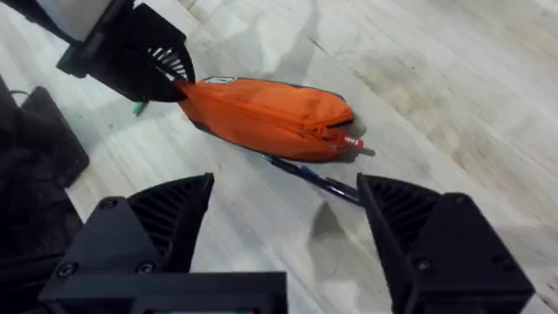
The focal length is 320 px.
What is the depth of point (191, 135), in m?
0.47
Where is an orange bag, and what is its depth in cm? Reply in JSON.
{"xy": [280, 118], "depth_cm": 33.1}
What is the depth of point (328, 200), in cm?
39.0
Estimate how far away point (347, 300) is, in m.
0.37
